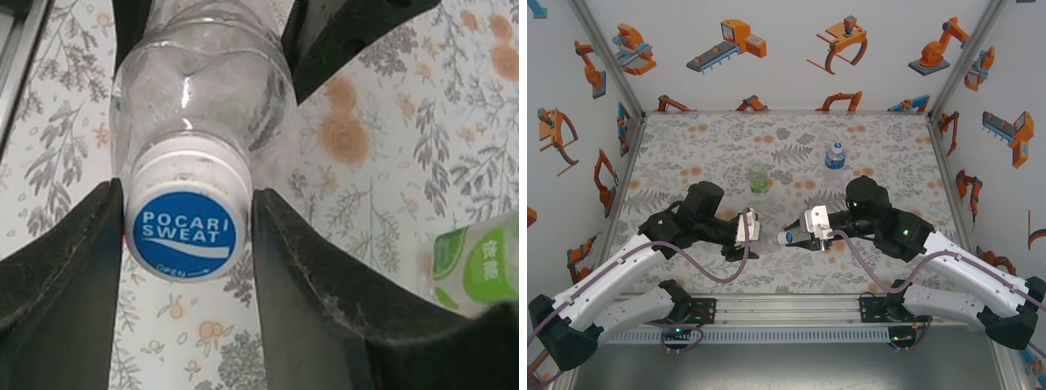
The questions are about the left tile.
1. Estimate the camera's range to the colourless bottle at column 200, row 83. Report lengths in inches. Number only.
6.8
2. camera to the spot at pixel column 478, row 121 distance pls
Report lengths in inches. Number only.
23.2
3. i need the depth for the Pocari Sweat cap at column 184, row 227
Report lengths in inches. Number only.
5.7
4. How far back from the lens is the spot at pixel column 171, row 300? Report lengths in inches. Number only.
16.8
